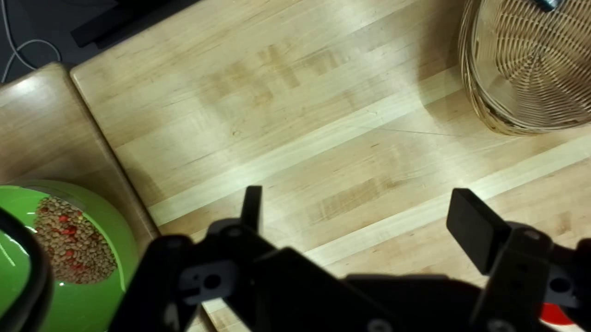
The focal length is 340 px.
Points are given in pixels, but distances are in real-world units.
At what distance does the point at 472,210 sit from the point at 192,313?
11.5cm

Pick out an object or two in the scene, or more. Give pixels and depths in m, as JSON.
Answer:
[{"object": "green bowl", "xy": [108, 207], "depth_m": 0.356}]

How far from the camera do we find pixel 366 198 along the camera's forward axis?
40.6 cm

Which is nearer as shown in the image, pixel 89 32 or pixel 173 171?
pixel 173 171

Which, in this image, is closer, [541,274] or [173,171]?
[541,274]

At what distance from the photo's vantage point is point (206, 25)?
364 millimetres

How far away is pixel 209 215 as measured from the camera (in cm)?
40.9

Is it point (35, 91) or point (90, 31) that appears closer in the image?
point (35, 91)

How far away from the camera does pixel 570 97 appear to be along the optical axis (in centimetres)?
34.7

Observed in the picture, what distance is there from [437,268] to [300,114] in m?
0.26

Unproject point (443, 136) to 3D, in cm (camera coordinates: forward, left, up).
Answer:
(39.1, -17.0, 3.5)

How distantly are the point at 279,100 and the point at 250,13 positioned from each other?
0.10 meters

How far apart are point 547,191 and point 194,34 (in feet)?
1.48

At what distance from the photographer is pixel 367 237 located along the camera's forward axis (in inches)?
16.40

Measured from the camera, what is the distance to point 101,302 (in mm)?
403

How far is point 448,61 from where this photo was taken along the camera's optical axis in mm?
371

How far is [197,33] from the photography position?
36.6 cm

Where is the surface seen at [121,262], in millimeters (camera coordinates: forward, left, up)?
(325, 168, -93)
